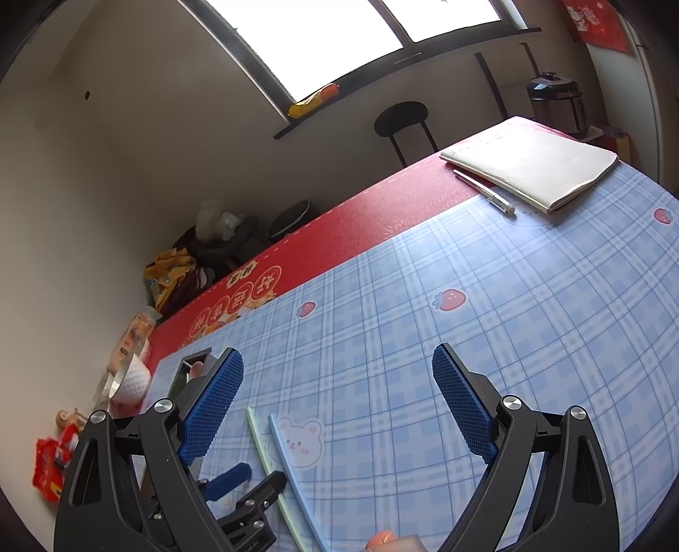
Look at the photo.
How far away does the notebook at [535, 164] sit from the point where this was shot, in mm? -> 236 millimetres
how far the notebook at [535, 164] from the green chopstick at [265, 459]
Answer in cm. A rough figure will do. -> 45 centimetres
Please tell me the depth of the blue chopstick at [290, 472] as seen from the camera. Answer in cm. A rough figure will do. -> 18 centimetres
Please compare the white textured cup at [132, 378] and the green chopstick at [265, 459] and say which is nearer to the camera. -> the green chopstick
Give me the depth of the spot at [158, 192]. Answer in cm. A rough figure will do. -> 116 centimetres
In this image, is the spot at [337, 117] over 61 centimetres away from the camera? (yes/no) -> yes
